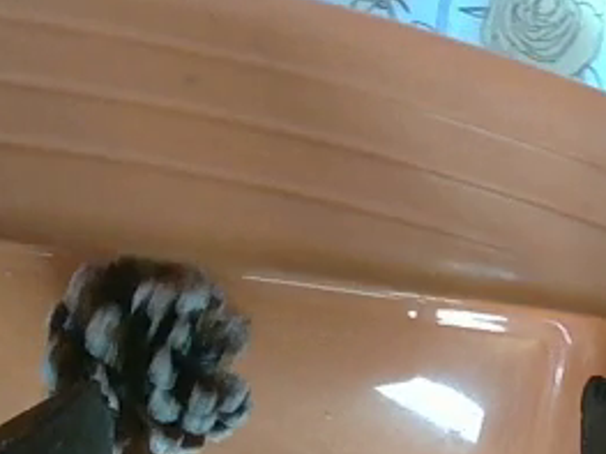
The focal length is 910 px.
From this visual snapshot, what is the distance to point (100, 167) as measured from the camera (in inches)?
3.12

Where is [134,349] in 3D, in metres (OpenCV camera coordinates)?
(-0.030, 0.022, 0.160)

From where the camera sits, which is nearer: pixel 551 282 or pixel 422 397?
pixel 551 282

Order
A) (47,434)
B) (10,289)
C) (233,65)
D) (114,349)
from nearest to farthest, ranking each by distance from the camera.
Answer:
(233,65) → (47,434) → (114,349) → (10,289)

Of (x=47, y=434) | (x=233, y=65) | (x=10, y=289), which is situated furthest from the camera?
(x=10, y=289)

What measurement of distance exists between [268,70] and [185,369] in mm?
92

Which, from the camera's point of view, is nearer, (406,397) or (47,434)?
(47,434)

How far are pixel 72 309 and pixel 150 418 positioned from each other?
24 millimetres

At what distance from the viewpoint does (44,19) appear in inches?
3.02

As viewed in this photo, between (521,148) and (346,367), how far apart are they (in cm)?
12.0

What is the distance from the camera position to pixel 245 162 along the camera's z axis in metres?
0.081

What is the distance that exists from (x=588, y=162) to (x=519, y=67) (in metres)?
0.011

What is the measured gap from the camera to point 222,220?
0.081 meters

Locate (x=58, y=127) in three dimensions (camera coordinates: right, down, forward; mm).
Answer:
(-21, -8, 78)

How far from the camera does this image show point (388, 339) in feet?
0.642

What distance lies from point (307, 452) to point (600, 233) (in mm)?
128

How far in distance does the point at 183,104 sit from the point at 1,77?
1.5cm

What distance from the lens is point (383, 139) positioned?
8.2cm

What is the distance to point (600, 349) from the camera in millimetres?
194

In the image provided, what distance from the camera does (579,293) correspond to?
0.284ft

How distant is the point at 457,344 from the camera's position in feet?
0.648

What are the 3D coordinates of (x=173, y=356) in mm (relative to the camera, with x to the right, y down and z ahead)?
(-23, 23, 160)
